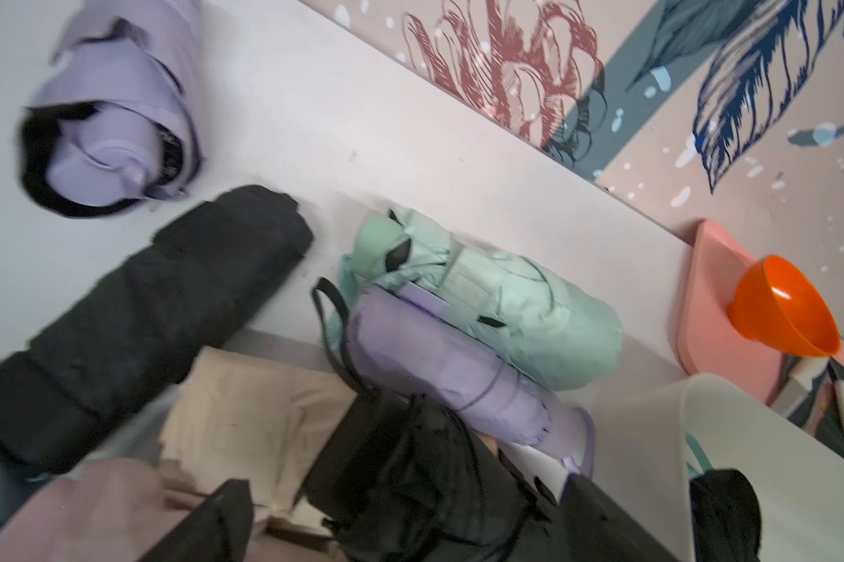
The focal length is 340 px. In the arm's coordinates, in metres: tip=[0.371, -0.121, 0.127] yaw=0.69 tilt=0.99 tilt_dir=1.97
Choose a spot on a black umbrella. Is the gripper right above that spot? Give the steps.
Black umbrella: pixel (417, 521)
Where the gripper would land: (368, 488)
Gap right in the image ≈ 0.018 m
Gap up in the image ≈ -0.011 m
Image right, in the arm's axes = (cos(yaw), sin(yaw)) = (cos(0.69), sin(0.69)) = (0.771, 0.637)
Image up, in the arm's axes = (-sin(yaw), cos(yaw)) = (-0.637, 0.771)
Move = gap right * image right + gap up * image up = 0.018 * (0.771, 0.637) + (-0.011) * (-0.637, 0.771) = (0.021, 0.003) m
Goal = tip + move = (0.371, -0.121) + (0.021, 0.003) = (0.392, -0.118) m
Length of the move = sqrt(0.021^2 + 0.003^2) = 0.021 m
Lined up (within 0.02 m)? 0.021 >= 0.02, so no
